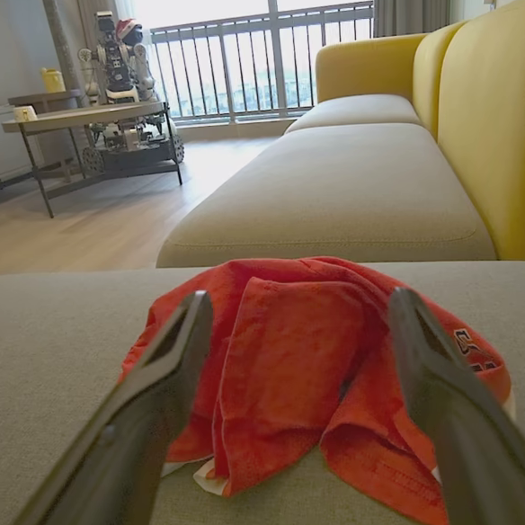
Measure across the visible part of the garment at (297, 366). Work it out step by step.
Real size ~ 12.5 cm
Edges: (282, 469), (314, 258)
Apparent size = sqrt((314 - 282)**2 + (469 - 258)**2) = 213 px
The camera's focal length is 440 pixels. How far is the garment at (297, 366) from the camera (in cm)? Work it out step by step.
Distance = focal length * real size / apparent size = 440 * 12.5 / 213 = 25.8 cm
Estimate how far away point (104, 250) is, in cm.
173.9
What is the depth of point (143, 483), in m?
0.07
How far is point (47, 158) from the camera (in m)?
3.09
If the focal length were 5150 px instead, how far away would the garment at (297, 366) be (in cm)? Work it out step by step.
Distance = focal length * real size / apparent size = 5150 * 12.5 / 213 = 302.2 cm
